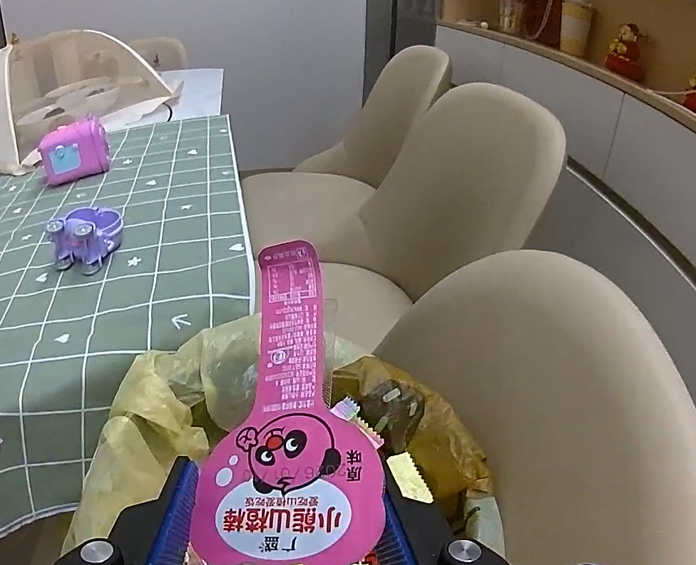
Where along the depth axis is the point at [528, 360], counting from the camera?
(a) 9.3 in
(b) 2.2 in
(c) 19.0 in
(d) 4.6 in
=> (a) 9.3 in
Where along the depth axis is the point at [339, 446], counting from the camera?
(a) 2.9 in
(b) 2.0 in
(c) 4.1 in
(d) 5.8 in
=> (c) 4.1 in
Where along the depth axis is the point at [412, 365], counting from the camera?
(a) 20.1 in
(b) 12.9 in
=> (b) 12.9 in
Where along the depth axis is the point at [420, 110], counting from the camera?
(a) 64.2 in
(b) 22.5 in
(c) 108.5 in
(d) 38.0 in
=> (d) 38.0 in
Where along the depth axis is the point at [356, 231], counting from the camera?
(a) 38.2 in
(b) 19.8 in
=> (a) 38.2 in
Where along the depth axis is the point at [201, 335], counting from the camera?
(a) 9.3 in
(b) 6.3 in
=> (a) 9.3 in
